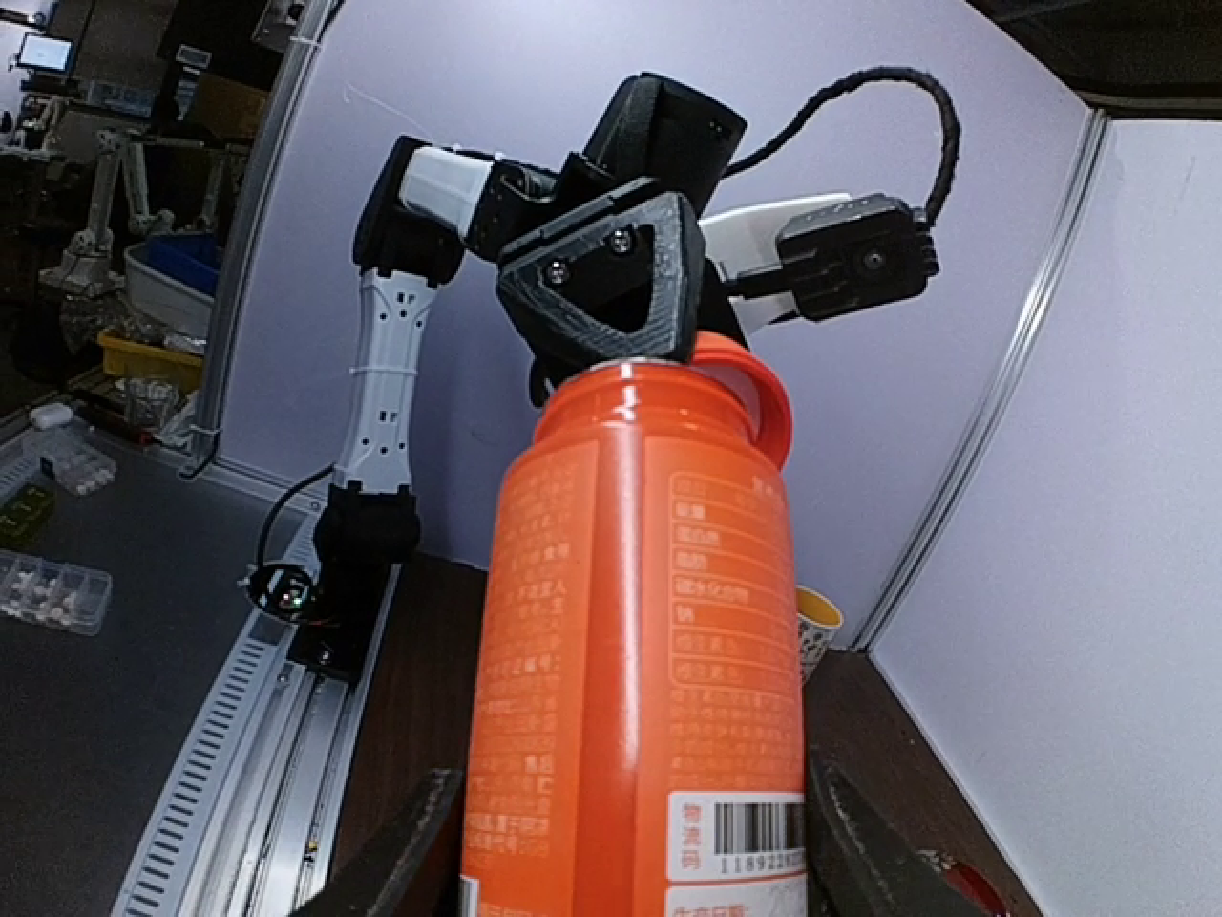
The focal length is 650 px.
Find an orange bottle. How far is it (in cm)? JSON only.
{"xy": [634, 778], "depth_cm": 6.8}
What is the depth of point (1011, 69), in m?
0.688
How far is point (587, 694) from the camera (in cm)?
7.5
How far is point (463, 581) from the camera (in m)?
0.741
